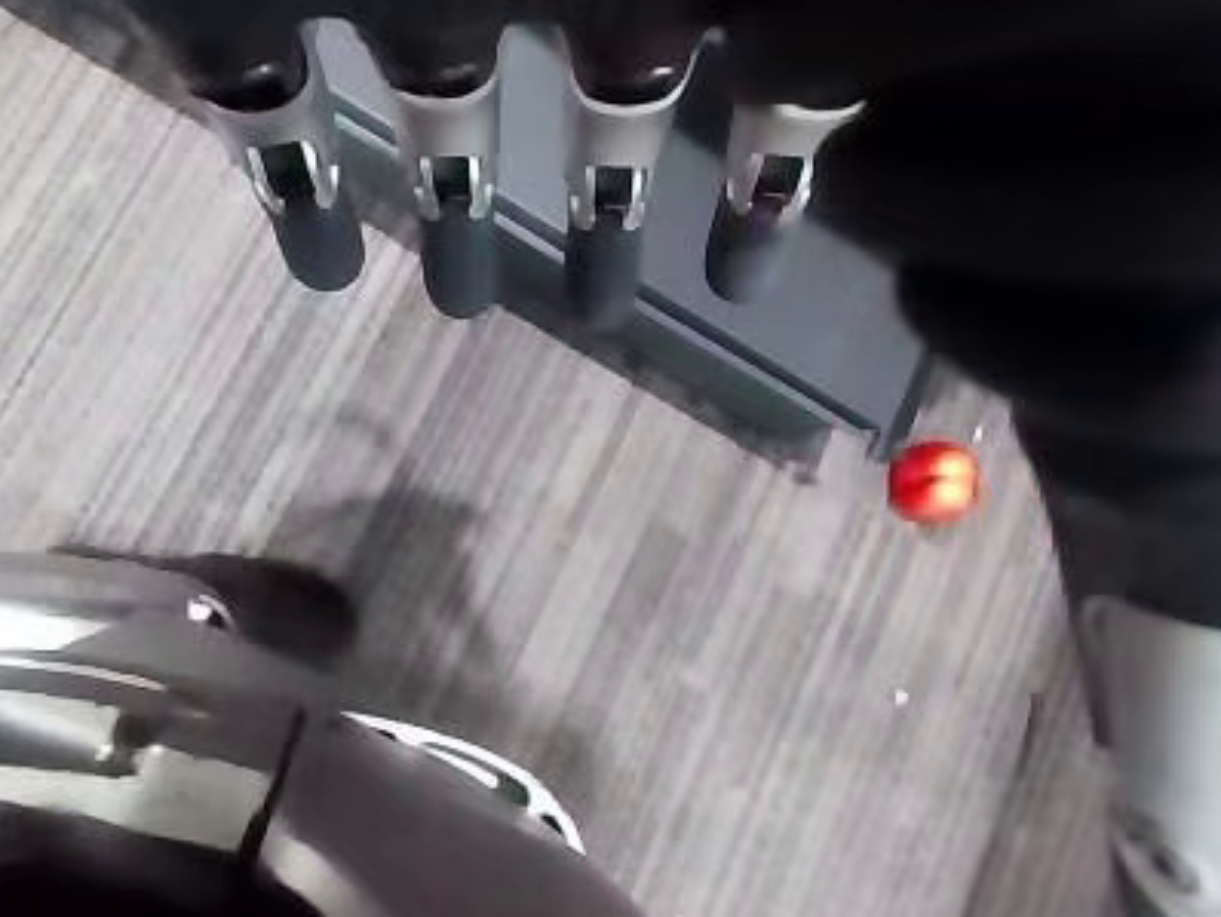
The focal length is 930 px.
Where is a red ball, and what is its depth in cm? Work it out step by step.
Location: (937, 473)
Edges: (934, 443), (934, 522)
Size in pixels = 522 - 443 = 79 px
Physical size ≈ 5.3 cm
Depth = focal length * physical size / size in pixels = 930 * 5.3 / 79 = 62.4 cm
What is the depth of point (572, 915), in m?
0.129
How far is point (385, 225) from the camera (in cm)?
58.6
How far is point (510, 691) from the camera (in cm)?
59.0
